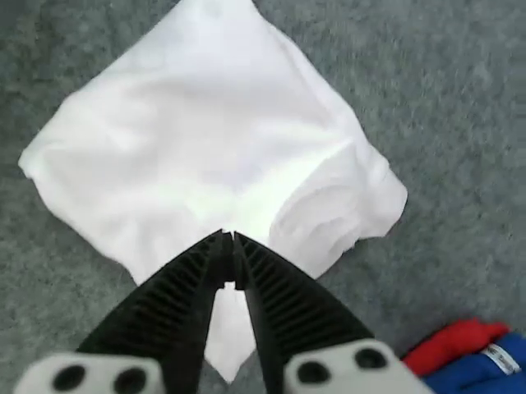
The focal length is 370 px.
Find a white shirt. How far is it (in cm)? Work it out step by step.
Pixel: (189, 139)
Edge pixels: (116, 260), (325, 81)
Apparent size = sqrt((325 - 116)^2 + (260 - 81)^2) = 275 px
Physical size: about 15.7 cm
Depth = focal length * physical size / apparent size = 370 * 15.7 / 275 = 21.1 cm
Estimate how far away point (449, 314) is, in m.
0.282
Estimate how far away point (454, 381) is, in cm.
24.4
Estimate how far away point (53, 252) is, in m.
0.211
